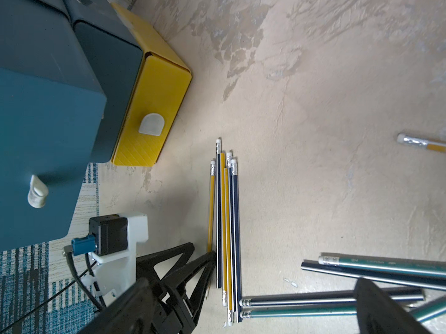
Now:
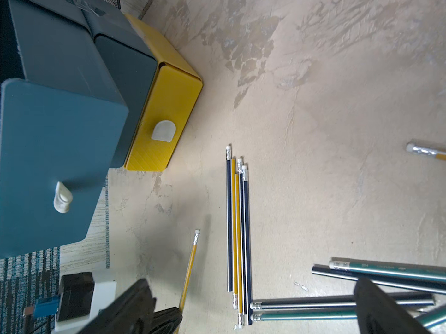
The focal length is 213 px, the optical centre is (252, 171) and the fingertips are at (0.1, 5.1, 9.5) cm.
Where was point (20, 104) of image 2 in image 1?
out of view
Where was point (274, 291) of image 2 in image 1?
[264, 288]
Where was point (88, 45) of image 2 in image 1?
[66, 31]
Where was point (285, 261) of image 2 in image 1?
[275, 257]
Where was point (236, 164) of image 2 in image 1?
[226, 158]
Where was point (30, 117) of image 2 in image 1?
out of view
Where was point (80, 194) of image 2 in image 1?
[57, 188]
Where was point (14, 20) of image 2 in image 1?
out of view
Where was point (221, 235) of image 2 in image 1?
[211, 231]
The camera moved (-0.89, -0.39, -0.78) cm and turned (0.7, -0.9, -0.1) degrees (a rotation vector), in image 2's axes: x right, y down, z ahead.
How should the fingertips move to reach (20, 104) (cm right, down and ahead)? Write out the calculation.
Match in image 1: out of view, so can't triangulate
Estimated depth ≈ 14.0 cm
Right of the camera ≈ -15.3 cm
Down from the camera ≈ -4.1 cm
From the fingertips = (right, down, depth) - fingertips = (-15.3, -4.1, 14.0) - (0.1, 5.1, 9.5) = (-15.4, -9.2, 4.5) cm
Between the fingers? no
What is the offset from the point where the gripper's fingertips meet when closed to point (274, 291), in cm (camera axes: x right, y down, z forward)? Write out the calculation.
Match in image 1: (264, 288)
Lens distortion: small
Without the rotation = (264, 288) rotated by (-0.7, 0.9, 0.1) degrees = (267, 292)
Parallax in x = 267 - 274 = -7 px, too small to triangulate
Estimated depth ≈ 25.2 cm
Right of the camera ≈ 2.6 cm
Down from the camera ≈ 13.3 cm
From the fingertips = (right, down, depth) - fingertips = (2.6, 13.3, 25.2) - (0.1, 5.1, 9.5) = (2.5, 8.2, 15.7) cm
Between the fingers? no
